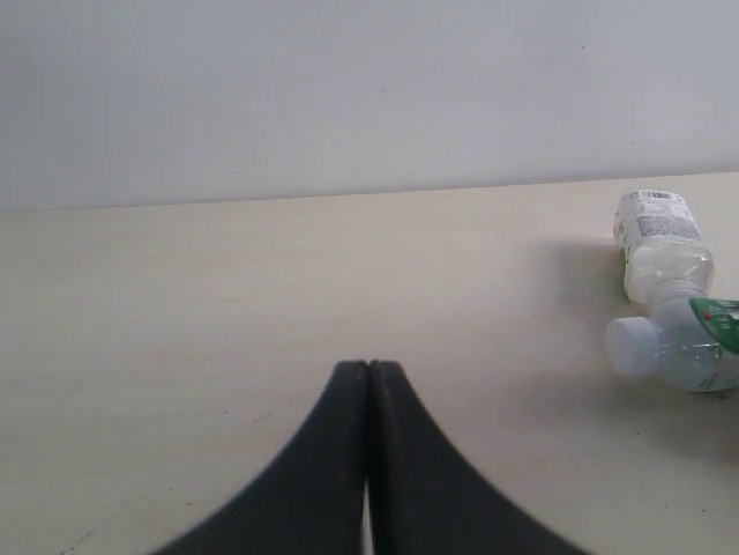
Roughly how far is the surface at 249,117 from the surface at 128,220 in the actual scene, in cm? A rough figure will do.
Approx. 18 cm.
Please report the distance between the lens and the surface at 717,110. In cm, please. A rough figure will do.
Approx. 74 cm.
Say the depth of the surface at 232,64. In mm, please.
Approx. 613 mm.
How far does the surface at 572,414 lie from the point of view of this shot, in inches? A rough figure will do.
Approx. 15 in.
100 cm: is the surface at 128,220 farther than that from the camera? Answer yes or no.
No.
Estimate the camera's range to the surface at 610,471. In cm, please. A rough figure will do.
Approx. 35 cm.
